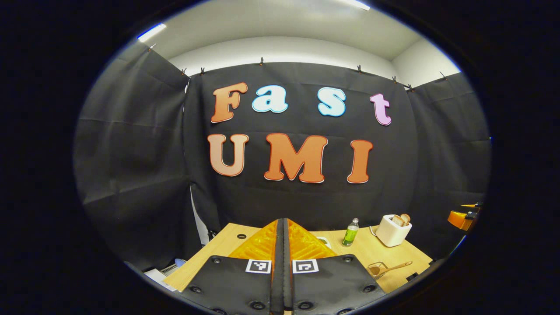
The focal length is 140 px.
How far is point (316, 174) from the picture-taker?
837 mm

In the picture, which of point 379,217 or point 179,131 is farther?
point 179,131

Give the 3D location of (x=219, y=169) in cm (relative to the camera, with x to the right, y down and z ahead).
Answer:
(-42.7, 8.2, 93.3)

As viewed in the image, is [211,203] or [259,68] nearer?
[259,68]

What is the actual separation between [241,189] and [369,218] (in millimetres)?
971

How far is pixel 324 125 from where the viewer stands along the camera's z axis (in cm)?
82.2

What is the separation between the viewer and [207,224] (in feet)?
3.351

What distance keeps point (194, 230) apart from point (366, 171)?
4.853ft

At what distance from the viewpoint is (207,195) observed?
1.022 m

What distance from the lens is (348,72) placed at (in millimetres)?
785

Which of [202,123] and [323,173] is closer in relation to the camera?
[323,173]

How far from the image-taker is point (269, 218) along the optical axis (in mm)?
891

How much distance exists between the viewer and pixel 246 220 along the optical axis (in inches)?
36.57

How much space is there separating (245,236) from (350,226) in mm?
619

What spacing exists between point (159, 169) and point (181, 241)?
2.273 feet

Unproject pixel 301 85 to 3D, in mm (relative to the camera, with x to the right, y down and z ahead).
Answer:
(153, -581, 837)

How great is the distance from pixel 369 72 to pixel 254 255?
1.367 metres

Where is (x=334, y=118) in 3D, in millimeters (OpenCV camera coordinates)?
(354, -299, 811)

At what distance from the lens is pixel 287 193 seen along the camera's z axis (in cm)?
86.7

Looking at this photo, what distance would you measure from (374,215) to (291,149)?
828 millimetres

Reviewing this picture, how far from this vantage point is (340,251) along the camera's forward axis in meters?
0.534

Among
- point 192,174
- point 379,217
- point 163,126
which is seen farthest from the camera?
point 192,174

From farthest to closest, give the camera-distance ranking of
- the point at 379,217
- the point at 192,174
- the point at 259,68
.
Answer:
the point at 192,174 > the point at 259,68 > the point at 379,217
